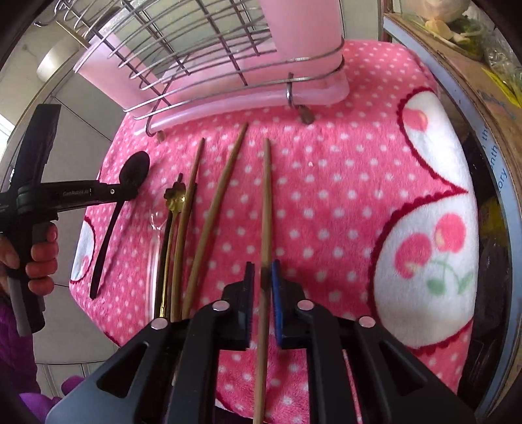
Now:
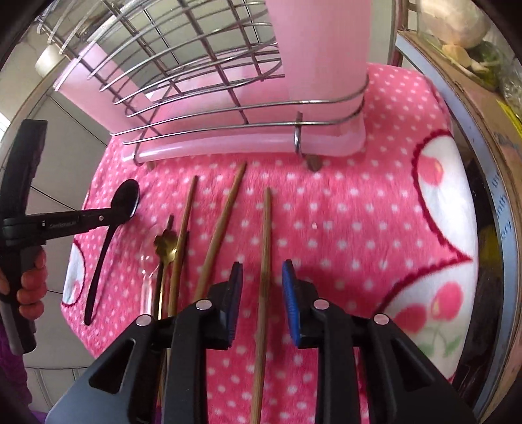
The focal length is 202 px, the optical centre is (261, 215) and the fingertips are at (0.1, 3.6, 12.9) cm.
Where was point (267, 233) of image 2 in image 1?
[267, 173]
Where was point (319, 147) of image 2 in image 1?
[308, 98]
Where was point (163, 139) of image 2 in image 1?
[173, 109]
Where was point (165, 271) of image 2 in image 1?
[173, 222]
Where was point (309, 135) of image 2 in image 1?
[299, 89]
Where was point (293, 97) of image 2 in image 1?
[282, 57]
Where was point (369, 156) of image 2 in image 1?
[356, 109]
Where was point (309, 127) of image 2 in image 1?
[299, 83]
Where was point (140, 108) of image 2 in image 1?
[154, 80]
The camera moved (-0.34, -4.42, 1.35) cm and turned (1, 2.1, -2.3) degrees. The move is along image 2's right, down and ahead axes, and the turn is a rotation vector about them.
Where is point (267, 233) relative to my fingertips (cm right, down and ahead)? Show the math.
In image 1: (267, 173)
Lens distortion: small
Corrected for the turn = (267, 173) rotated by (-1, -2.1, 2.3) degrees = (261, 177)
Disparity in y = 177 − 233 = -56 px
Pixels from centre = 177 − 215 = -38 px
Depth = (focal length × move down − pixels from centre × move ahead) ÷ disparity = (202 × (-4.42) − (-38) × 1.35) ÷ (-56) = (-892.84 − (-51.3)) ÷ (-56) = -841.54 ÷ (-56) = 15.0 cm
Right of the camera = (x − centre x) × depth ÷ focal length = (267 − 261) × 15.0 ÷ 202 = 0.4 cm
Down from the camera = (y − centre y) × depth ÷ focal length = (233 − 215) × 15.0 ÷ 202 = 1.3 cm
From the fingertips = (right, down, depth) − fingertips = (0.4, 1.3, 15.0) − (0.1, 3.6, 12.9) = (0.3, -2.3, 2.1) cm
Between the fingers? no
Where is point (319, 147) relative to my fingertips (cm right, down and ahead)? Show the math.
In image 1: (308, 98)
Lens distortion: too large to triangulate
Depth ≈ 13.0 cm
Right of the camera ≈ 4.0 cm
Down from the camera ≈ -4.7 cm
From the fingertips = (right, down, depth) − fingertips = (4.0, -4.7, 13.0) − (0.1, 3.6, 12.9) = (3.9, -8.3, 0.1) cm
Between the fingers? no
